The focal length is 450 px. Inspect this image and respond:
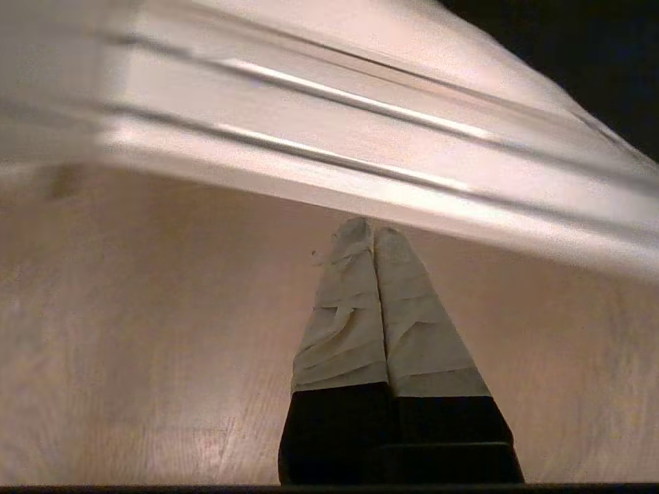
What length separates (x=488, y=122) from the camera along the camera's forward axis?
341mm

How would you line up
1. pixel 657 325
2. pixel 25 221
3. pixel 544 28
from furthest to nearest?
pixel 657 325
pixel 25 221
pixel 544 28

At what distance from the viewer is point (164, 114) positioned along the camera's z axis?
0.29 metres

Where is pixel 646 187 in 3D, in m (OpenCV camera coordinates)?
(0.275, -0.051, 0.388)

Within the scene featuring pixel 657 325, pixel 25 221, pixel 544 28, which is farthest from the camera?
pixel 657 325

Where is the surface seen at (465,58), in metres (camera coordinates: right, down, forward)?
(0.097, -0.135, 0.321)

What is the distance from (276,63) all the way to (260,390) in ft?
0.92

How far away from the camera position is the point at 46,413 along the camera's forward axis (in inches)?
14.51

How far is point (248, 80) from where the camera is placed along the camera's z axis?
11.70 inches

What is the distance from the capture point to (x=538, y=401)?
0.49m

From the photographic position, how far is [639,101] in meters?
0.28

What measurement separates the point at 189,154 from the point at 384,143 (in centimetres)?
13.8

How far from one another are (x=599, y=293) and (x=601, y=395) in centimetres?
12.5

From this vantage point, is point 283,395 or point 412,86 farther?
point 283,395

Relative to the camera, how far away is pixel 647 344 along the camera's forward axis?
20.24 inches

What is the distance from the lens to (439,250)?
0.43 metres

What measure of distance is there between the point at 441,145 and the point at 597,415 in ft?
1.30

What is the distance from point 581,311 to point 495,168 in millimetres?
234

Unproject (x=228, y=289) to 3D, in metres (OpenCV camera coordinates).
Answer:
(-0.088, 0.037, 0.388)

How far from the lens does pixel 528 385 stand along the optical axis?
0.48 meters

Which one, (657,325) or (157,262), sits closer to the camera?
(157,262)

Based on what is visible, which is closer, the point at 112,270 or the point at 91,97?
the point at 91,97

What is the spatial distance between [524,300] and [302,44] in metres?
0.33
